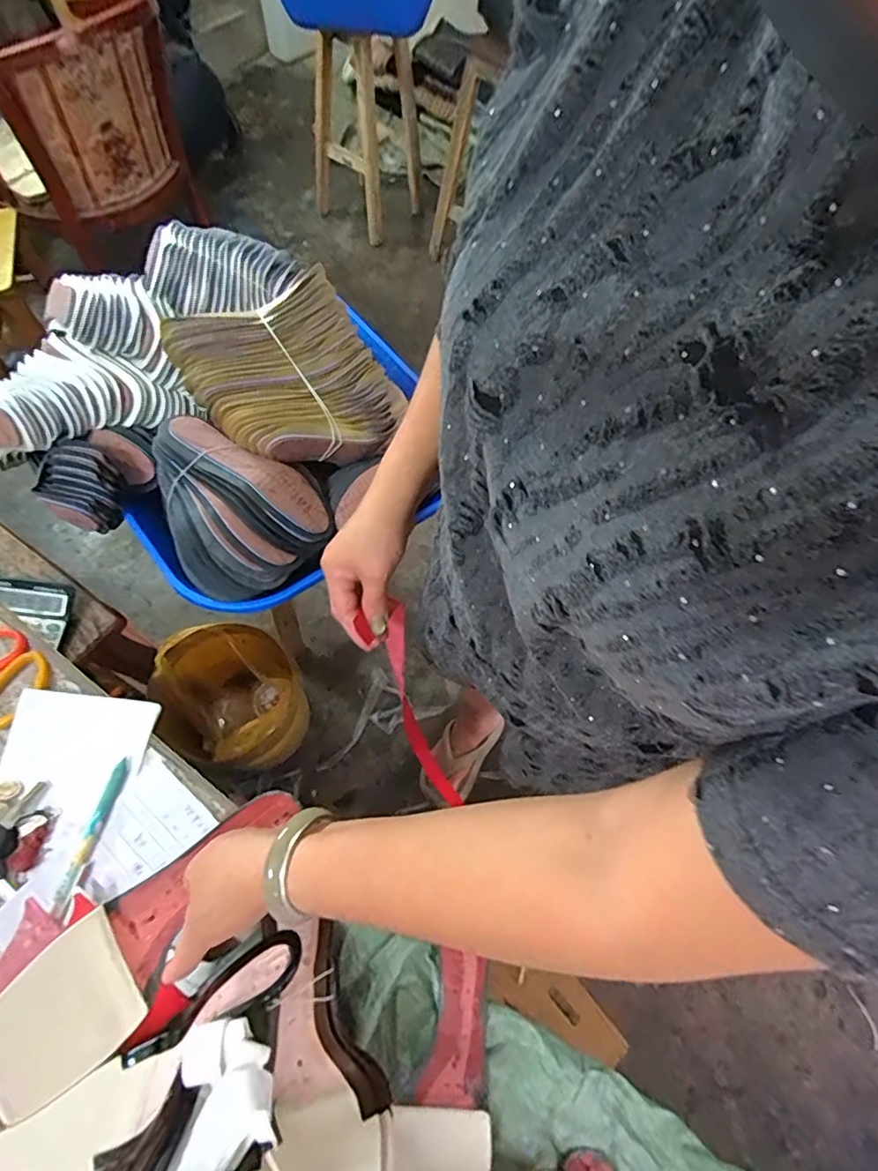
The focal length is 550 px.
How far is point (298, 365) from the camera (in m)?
0.705
